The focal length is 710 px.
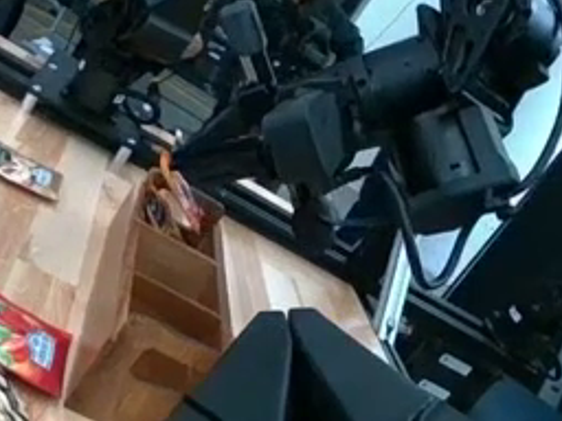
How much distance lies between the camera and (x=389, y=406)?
0.239 feet

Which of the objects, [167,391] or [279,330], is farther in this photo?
[167,391]

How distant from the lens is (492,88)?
476 millimetres

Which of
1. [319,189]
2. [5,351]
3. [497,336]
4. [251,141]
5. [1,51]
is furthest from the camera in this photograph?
[497,336]

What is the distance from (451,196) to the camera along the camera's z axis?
0.449 metres

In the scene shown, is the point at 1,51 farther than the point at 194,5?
Yes

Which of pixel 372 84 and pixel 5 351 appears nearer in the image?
pixel 5 351

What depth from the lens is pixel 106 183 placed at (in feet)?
2.149

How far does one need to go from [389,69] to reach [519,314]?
56.2 centimetres

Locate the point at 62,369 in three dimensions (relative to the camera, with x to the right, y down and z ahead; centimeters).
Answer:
(-11.9, 8.7, 37.8)

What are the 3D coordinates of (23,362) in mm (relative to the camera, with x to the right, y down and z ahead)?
(-135, 80, 359)

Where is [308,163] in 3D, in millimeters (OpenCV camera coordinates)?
(16, -29, 446)

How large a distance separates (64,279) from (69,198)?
0.127 meters

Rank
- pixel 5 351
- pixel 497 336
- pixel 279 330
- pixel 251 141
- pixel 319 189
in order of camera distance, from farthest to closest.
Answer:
pixel 497 336 > pixel 251 141 > pixel 319 189 > pixel 5 351 > pixel 279 330

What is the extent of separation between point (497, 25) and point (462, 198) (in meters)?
0.108

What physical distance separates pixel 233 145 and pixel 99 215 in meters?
0.149

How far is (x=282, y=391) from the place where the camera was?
77 mm

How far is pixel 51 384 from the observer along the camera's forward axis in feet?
1.185

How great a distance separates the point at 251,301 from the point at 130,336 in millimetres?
276

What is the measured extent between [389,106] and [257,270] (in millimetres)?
272

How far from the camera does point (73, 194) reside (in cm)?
59.1

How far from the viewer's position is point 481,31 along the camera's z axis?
1.469 ft

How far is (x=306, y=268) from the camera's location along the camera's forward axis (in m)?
0.797
